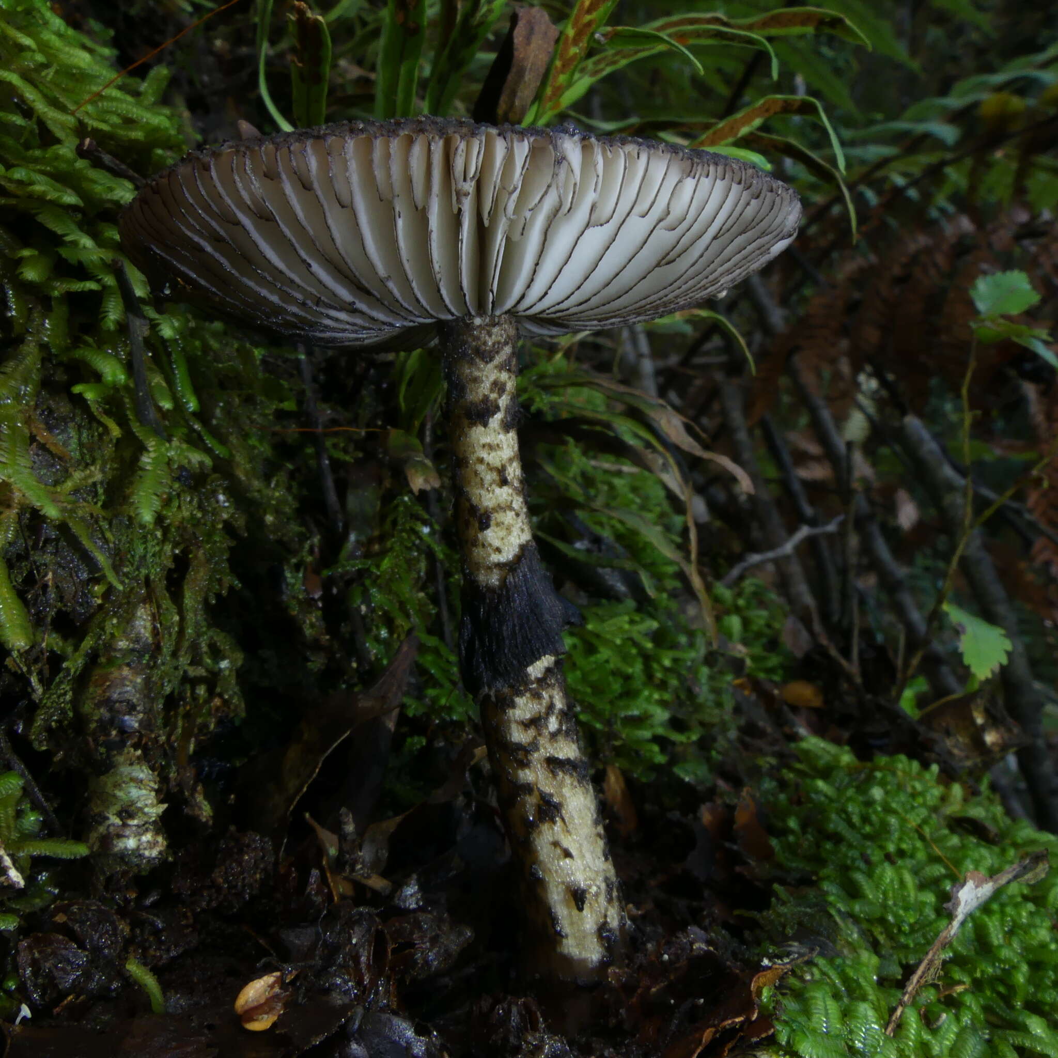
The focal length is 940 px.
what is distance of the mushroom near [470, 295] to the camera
approximately 12.5 cm

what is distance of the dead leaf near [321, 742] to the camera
approximately 14.8 cm

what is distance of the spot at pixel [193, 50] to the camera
approximately 19.9 cm

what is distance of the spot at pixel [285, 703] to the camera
approximately 16.8 cm

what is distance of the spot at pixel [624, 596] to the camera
approximately 19.8 cm

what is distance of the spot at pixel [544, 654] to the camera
approximately 13.4 cm

